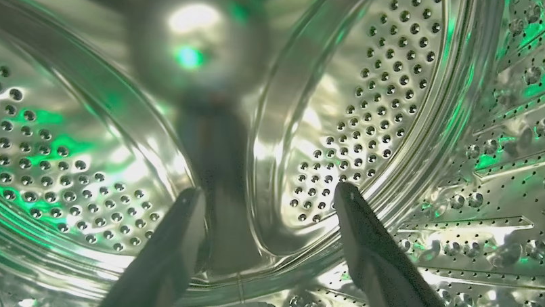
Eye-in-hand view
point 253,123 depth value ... 28.9 cm
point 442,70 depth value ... 32.6 cm
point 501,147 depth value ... 27.9 cm
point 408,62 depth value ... 32.2 cm
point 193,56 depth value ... 25.7 cm
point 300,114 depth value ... 30.6 cm
